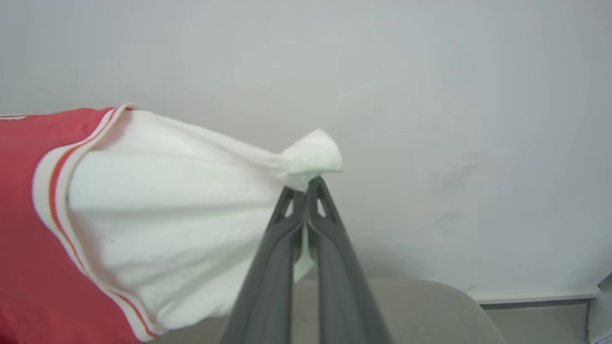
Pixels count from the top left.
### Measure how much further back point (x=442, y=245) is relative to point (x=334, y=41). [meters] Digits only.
0.217

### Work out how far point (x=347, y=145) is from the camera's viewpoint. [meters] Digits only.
0.417

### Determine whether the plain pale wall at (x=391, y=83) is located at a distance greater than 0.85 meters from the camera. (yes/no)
No.

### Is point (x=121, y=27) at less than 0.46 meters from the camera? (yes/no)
Yes.

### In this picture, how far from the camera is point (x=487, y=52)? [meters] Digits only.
0.344

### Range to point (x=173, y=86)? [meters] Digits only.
0.361

